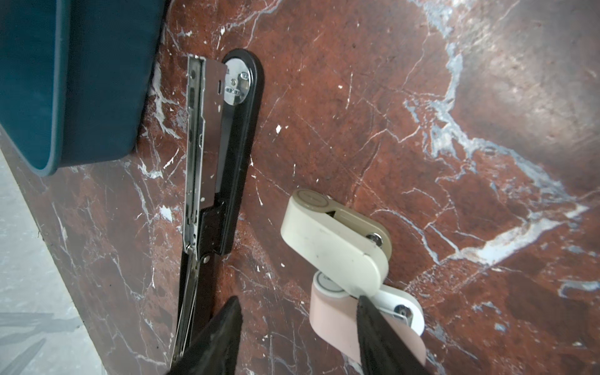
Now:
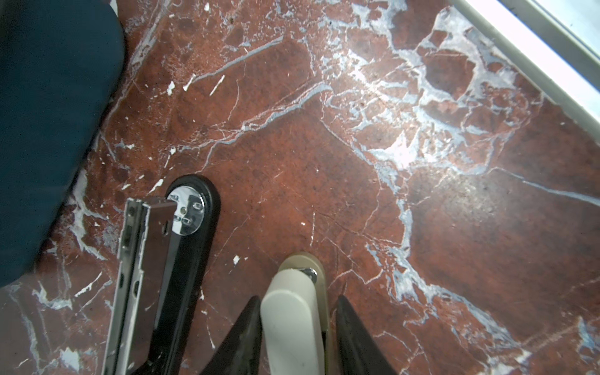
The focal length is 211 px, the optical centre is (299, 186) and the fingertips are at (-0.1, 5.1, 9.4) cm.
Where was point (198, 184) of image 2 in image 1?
[245, 56]
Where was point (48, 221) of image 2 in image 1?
[140, 108]
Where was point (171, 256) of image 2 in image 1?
[226, 127]
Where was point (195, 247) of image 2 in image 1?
[244, 116]
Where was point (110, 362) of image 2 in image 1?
[189, 199]
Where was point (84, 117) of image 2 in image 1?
[152, 2]
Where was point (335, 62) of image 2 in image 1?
out of view
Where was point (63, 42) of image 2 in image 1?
out of view
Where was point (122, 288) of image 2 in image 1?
[192, 141]
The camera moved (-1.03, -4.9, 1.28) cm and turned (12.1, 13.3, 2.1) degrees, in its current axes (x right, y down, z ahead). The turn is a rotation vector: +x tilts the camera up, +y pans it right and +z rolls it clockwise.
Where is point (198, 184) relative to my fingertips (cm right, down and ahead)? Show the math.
Match in image 1: (245, 56)
Lens distortion: small, but non-square pixels can throw off triangulation
Depth by eye ~ 13.2 cm
Right of the camera = (x - centre x) * depth / focal length = (198 - 299) * 13.2 / 211 = -6.3 cm
Down from the camera = (y - centre y) * depth / focal length = (184 - 186) * 13.2 / 211 = -0.1 cm
From the fingertips = (right, down, depth) - fingertips = (-6.3, -0.1, 13.2) - (-0.1, 5.1, 9.4) = (-6.2, -5.2, 3.8) cm
Between the fingers? no
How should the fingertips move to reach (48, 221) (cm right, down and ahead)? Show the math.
Match in image 1: (140, 108)
Lens distortion: small, but non-square pixels can throw off triangulation
Depth by eye ~ 15.7 cm
Right of the camera = (x - centre x) * depth / focal length = (48 - 299) * 15.7 / 211 = -18.7 cm
Down from the camera = (y - centre y) * depth / focal length = (221 - 186) * 15.7 / 211 = 2.6 cm
From the fingertips = (right, down, depth) - fingertips = (-18.7, 2.6, 15.7) - (-0.1, 5.1, 9.4) = (-18.6, -2.5, 6.3) cm
Between the fingers? no
